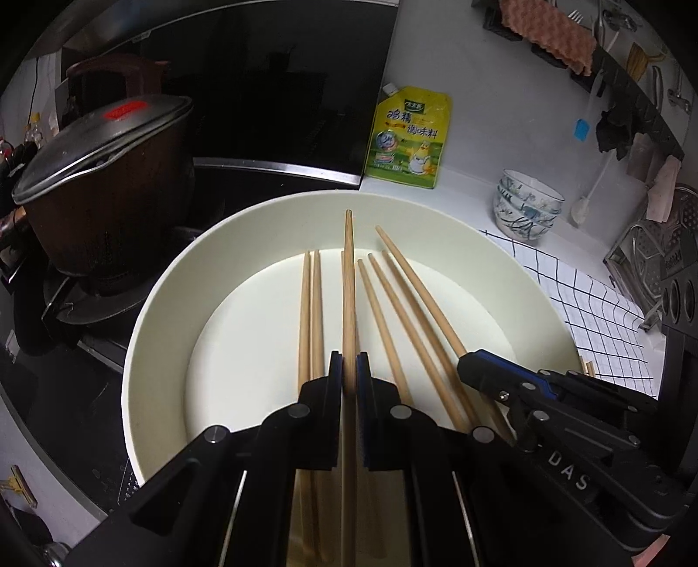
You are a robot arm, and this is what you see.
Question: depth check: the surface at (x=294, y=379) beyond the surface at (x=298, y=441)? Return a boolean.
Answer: True

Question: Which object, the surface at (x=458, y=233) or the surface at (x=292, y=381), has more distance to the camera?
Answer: The surface at (x=458, y=233).

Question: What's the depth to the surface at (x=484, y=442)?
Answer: Approximately 6.2 cm.

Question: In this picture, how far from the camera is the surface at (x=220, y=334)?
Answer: Approximately 17.5 cm.

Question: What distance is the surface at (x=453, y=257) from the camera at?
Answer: Approximately 23.7 cm.

